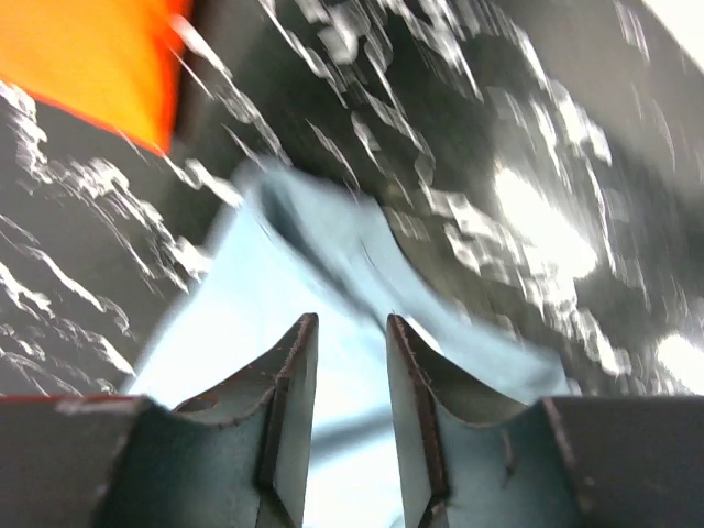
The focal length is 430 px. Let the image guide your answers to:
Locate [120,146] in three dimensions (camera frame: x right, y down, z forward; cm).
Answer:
(-14.1, -7.3, 25.6)

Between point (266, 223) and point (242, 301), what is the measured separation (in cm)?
6.3

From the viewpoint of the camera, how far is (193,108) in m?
0.237

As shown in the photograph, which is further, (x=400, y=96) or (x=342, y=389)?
(x=342, y=389)

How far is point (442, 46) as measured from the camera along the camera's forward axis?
20.2cm

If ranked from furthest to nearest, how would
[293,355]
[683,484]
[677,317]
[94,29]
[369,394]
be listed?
[369,394]
[677,317]
[94,29]
[293,355]
[683,484]

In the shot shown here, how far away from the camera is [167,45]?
7.98 inches

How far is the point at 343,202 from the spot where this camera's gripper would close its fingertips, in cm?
11.0

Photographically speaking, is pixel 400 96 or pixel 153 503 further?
pixel 400 96

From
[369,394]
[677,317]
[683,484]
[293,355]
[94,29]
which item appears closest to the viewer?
[683,484]

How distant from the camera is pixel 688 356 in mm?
244

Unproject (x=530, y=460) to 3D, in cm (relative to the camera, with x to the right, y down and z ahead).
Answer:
(1.5, 1.7, 3.7)

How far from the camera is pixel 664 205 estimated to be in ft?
0.696

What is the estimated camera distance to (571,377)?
26.4 cm

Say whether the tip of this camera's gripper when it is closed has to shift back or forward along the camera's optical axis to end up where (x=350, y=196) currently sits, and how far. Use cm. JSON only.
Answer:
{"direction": "forward", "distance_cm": 9.2}

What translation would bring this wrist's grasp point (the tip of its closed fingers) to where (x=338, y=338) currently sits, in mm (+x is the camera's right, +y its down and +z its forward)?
(-10, 26, 135)

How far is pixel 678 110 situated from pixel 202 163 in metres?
0.243

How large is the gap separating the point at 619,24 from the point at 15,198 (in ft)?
1.192

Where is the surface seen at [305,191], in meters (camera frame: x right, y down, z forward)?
(-0.029, -0.043, 0.242)

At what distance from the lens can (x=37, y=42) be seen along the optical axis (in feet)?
0.680

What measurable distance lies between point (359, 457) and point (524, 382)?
0.447 feet

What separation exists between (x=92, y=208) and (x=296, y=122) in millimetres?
153

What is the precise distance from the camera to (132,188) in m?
0.267

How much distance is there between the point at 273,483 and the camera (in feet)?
0.224

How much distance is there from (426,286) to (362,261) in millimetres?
41

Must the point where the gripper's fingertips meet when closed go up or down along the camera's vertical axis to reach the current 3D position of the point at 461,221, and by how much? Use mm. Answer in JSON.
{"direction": "up", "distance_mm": 45}

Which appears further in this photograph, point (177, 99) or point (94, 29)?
point (177, 99)
